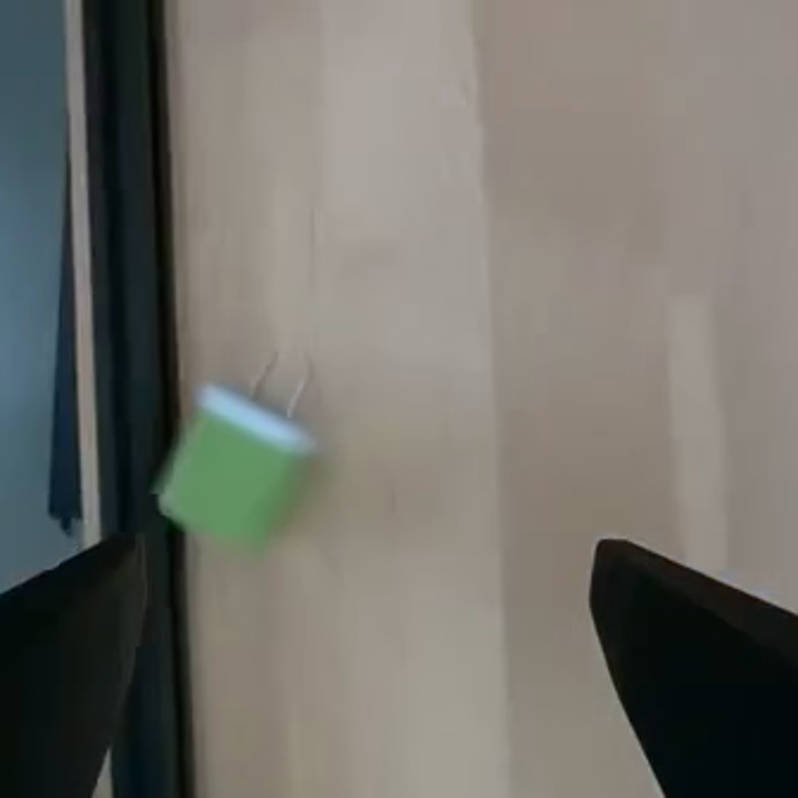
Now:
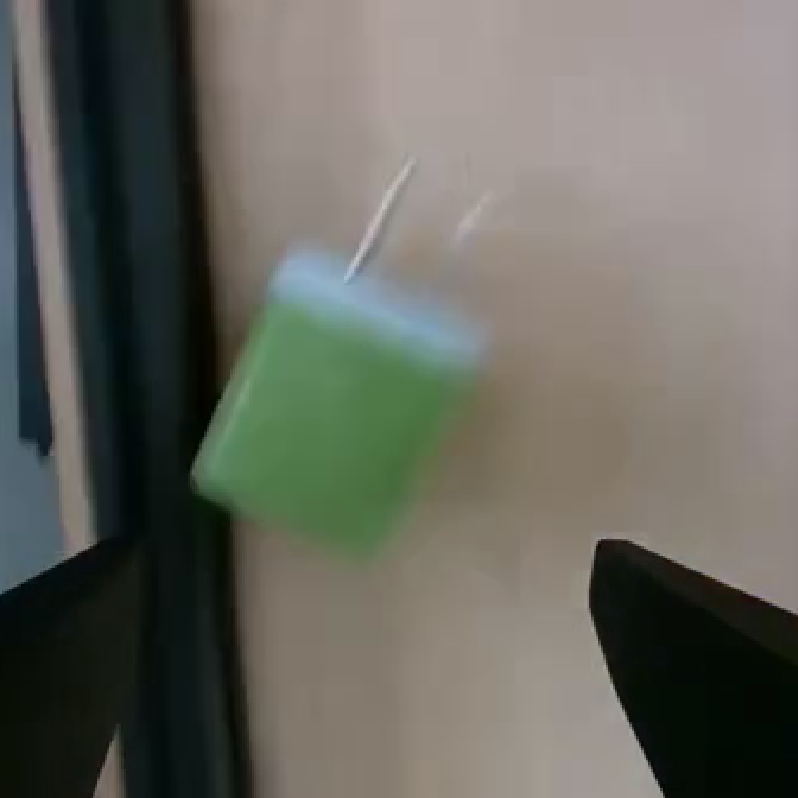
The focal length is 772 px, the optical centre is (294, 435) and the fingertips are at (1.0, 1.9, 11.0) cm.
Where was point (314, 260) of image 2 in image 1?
[225, 393]
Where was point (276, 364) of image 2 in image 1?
[204, 444]
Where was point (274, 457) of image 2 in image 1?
[204, 495]
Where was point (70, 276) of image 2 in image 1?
[90, 390]
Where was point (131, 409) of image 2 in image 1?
[120, 466]
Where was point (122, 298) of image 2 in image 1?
[118, 403]
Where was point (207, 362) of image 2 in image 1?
[168, 439]
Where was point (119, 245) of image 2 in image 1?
[124, 366]
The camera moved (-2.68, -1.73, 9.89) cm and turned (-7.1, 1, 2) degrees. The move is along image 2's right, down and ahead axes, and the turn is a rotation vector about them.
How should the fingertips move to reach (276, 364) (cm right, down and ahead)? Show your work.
Match in image 1: (204, 444)
Lens distortion: small
Corrected for the turn = (204, 444) rotated by (7.1, -1, -2) degrees = (188, 351)
Shift in x = 188 − 276 = -88 px
Pixels from centre = 188 − 294 = -106 px
Depth = (focal length × move right − pixels from centre × move ahead) / shift = (772 × (-2.68) − (-106) × 9.89) / (-88) = (-2068.96 − (-1048.34)) / (-88) = -1020.62 / (-88) = 11.6 cm
Right of the camera = (x − centre x) × depth / focal length = (276 − 294) × 11.6 / 772 = -0.3 cm
Down from the camera = (y − centre y) × depth / focal length = (364 − 435) × 11.6 / 772 = -1.1 cm
From the fingertips = (right, down, depth) − fingertips = (-0.3, -1.1, 11.6) − (1.0, 1.9, 11.0) = (-1.3, -3.0, 0.6) cm
Would closing now pinch that exact spot? no
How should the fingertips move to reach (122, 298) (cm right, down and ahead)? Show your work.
Match in image 1: (118, 403)
Lens distortion: small, but the shift is too small to rely on once the turn is undone
Estimated depth ≈ 13.2 cm
Right of the camera = (x − centre x) × depth / focal length = (122 − 294) × 13.2 / 772 = -2.9 cm
Down from the camera = (y − centre y) × depth / focal length = (298 − 435) × 13.2 / 772 = -2.3 cm
From the fingertips = (right, down, depth) − fingertips = (-2.9, -2.3, 13.2) − (1.0, 1.9, 11.0) = (-3.9, -4.2, 2.2) cm
Would closing now pinch that exact spot? no
